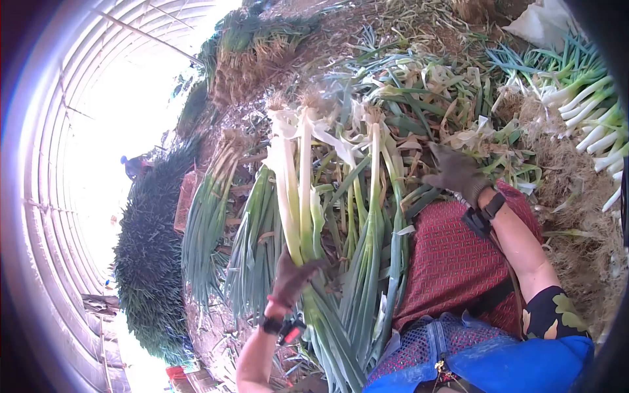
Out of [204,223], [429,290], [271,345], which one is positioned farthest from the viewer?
[204,223]

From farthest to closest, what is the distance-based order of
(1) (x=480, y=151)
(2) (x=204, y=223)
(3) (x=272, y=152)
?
(2) (x=204, y=223), (1) (x=480, y=151), (3) (x=272, y=152)

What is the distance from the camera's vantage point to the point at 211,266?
0.955 m

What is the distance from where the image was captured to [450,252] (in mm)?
376

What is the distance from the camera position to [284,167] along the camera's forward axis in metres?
0.440

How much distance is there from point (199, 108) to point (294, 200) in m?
3.348

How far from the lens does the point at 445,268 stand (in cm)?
37.5

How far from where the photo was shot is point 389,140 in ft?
2.118

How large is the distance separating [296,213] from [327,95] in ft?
2.900

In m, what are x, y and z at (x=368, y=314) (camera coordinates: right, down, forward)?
(0.105, 0.301, 0.472)

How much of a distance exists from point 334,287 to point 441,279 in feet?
1.119

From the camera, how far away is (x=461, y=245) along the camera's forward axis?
0.363 m

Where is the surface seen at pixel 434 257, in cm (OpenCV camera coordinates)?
(23.6, 12.6, 39.8)

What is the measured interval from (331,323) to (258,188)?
21.38 inches

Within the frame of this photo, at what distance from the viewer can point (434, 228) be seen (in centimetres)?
41.9

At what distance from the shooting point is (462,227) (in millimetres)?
379

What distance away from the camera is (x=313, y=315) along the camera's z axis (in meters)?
0.373

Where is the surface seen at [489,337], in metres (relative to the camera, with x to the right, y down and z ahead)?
(0.223, 0.188, 0.163)

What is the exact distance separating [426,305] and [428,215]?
0.228 meters

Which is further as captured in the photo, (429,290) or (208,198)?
(208,198)

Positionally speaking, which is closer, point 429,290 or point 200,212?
point 429,290

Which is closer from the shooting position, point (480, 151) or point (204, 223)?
point (480, 151)

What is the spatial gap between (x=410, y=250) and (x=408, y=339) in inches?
9.96
